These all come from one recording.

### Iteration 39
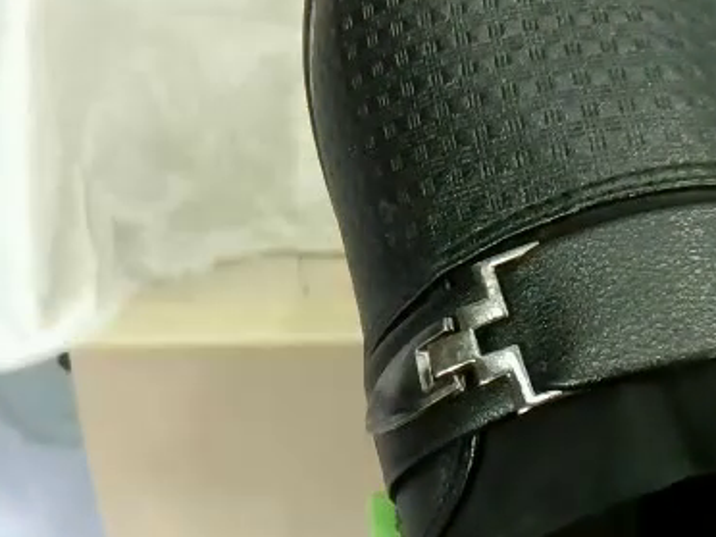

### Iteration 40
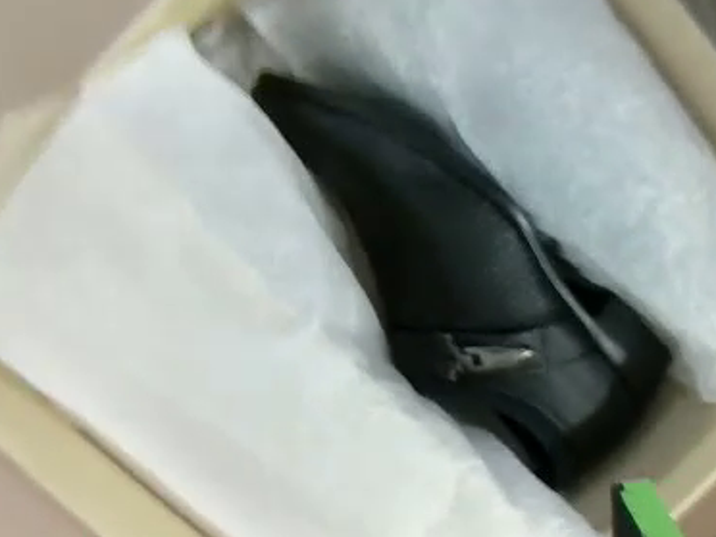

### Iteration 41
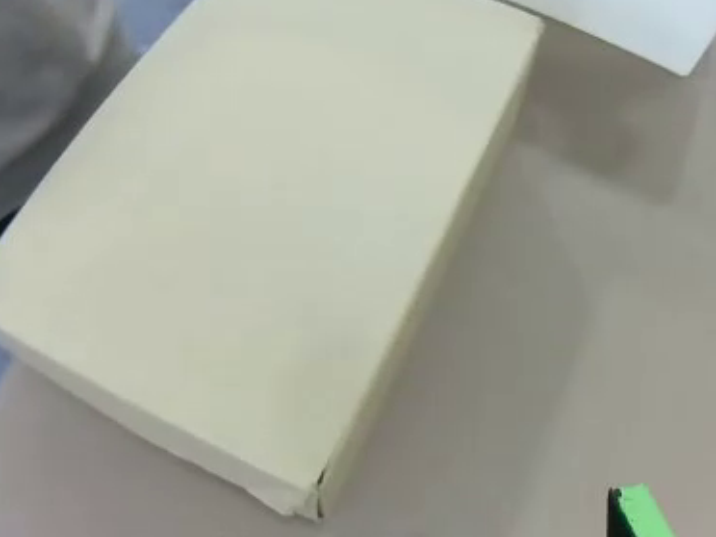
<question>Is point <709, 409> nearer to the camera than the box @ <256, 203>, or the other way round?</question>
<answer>the box @ <256, 203></answer>
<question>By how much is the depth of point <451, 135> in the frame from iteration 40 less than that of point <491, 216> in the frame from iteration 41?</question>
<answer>19.0 cm</answer>
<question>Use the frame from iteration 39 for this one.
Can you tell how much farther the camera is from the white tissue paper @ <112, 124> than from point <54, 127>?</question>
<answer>approx. 6.7 cm</answer>
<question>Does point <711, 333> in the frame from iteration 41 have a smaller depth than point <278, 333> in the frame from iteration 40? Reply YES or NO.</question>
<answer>NO</answer>
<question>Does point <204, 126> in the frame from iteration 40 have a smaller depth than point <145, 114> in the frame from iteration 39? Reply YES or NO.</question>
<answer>YES</answer>
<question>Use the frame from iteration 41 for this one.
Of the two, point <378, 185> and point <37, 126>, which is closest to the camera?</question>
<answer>point <378, 185></answer>
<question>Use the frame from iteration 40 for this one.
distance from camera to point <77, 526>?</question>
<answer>approx. 43.2 cm</answer>
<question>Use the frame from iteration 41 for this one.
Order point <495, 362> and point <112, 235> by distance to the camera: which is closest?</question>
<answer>point <112, 235></answer>
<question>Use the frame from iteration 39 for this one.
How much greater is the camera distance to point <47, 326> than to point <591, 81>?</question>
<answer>approx. 15.3 cm</answer>
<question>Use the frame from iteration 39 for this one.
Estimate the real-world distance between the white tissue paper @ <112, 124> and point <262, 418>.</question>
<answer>approx. 18.7 cm</answer>
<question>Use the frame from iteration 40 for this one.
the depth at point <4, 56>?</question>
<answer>approx. 36.5 cm</answer>
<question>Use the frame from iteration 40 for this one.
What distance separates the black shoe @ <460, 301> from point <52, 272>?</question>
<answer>approx. 19.9 cm</answer>
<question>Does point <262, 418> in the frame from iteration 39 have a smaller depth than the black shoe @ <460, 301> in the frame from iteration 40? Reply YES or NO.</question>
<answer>NO</answer>
